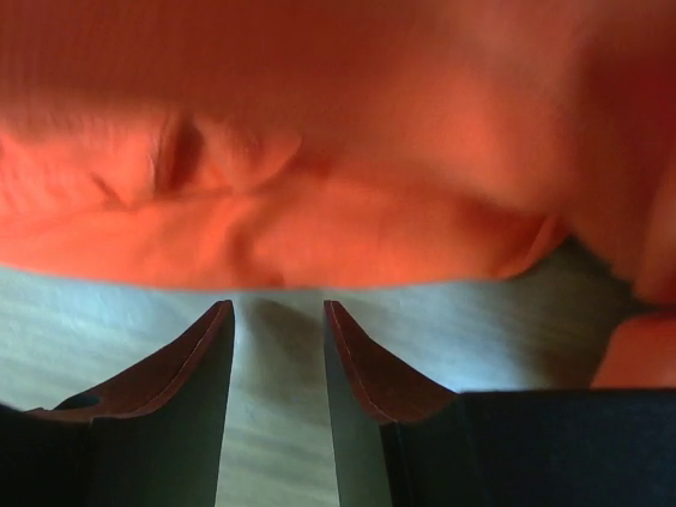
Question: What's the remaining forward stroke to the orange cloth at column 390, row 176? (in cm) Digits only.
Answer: 3.3

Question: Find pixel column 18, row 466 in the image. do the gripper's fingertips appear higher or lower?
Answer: higher

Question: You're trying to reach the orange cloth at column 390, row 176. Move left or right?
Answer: right

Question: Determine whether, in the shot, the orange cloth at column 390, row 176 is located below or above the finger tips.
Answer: above

